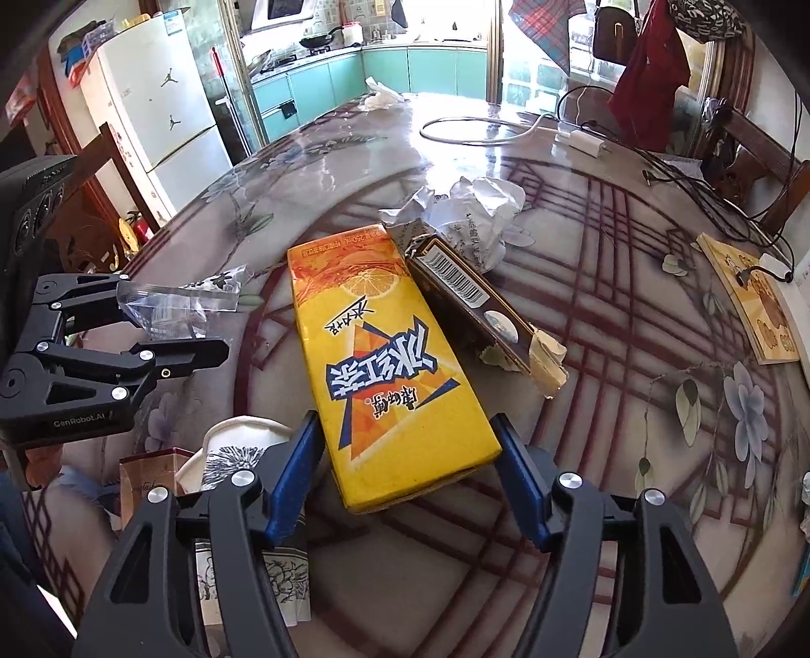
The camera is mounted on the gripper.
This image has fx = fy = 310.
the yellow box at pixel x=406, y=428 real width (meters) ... 0.053
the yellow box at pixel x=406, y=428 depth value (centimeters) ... 10.0
